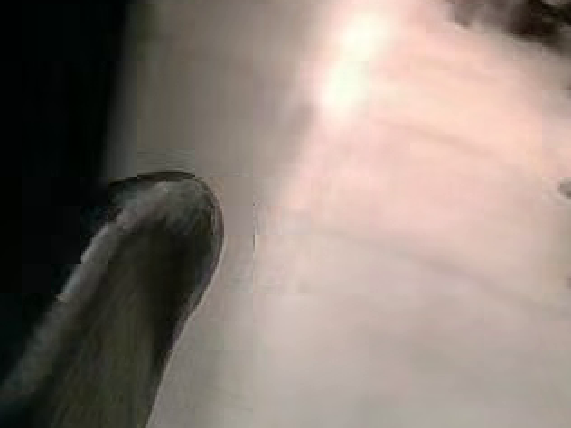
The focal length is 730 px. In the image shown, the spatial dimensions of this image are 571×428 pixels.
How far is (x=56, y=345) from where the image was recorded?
0.216 feet

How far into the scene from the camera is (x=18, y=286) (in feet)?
0.235

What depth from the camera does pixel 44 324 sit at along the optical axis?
0.067 meters

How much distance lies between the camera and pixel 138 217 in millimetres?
84

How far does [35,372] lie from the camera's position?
0.063 meters

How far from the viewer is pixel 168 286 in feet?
0.306

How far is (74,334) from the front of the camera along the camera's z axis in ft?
0.222

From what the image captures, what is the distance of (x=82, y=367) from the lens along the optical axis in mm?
69
